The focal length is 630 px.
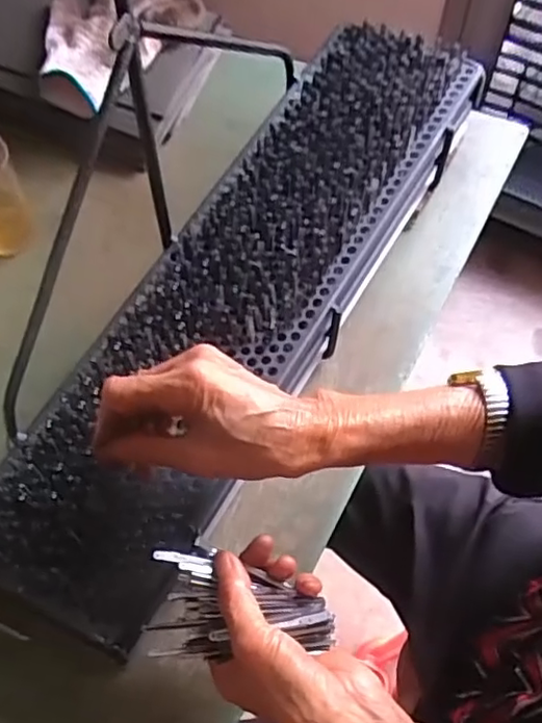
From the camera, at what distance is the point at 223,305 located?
1.642ft

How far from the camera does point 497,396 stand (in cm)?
39.1

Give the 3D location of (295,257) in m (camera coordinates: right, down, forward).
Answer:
(0.017, -0.068, 0.522)

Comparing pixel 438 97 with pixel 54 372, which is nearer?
pixel 54 372

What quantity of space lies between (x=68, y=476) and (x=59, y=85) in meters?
0.430

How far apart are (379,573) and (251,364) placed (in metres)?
0.225

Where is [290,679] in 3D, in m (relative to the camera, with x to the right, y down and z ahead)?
(0.010, 0.162, 0.294)

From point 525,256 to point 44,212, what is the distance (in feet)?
3.391

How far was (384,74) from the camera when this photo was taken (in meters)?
0.631

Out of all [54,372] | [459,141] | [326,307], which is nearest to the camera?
[326,307]

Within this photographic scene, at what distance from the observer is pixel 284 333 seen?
49.8cm

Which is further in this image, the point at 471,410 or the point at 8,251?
the point at 8,251

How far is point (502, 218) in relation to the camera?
1421 millimetres

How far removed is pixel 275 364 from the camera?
48.1 cm

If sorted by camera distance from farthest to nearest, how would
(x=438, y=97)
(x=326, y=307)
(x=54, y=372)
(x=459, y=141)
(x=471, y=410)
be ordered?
(x=459, y=141) → (x=438, y=97) → (x=54, y=372) → (x=326, y=307) → (x=471, y=410)

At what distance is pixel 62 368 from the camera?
0.577 meters

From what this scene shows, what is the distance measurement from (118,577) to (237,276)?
240 mm

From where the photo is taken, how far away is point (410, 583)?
1.735ft

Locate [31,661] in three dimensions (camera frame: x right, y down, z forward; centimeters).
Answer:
(-17.4, 21.4, 40.8)

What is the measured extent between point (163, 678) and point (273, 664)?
146 mm

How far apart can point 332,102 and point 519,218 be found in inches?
36.25

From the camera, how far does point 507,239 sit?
4.610 feet

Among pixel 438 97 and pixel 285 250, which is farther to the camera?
pixel 438 97
